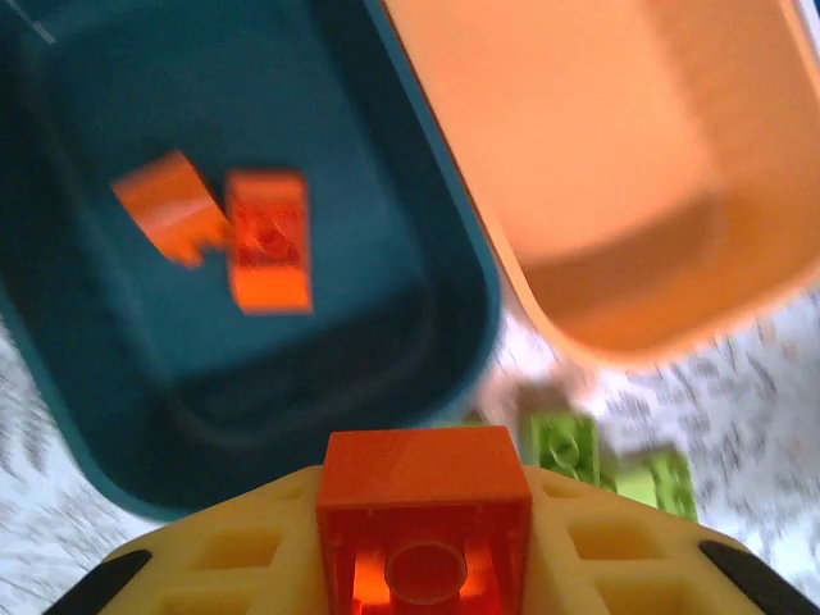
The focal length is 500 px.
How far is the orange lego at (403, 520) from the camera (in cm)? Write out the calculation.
Actual size ≈ 3.0 cm
Edges: (318, 520), (529, 520)
Apparent size = 529 - 318 = 211 px
Distance = focal length * actual size / apparent size = 500 * 3.0 / 211 = 7.1 cm
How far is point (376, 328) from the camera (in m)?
0.24
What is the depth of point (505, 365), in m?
0.26
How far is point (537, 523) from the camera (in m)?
0.07
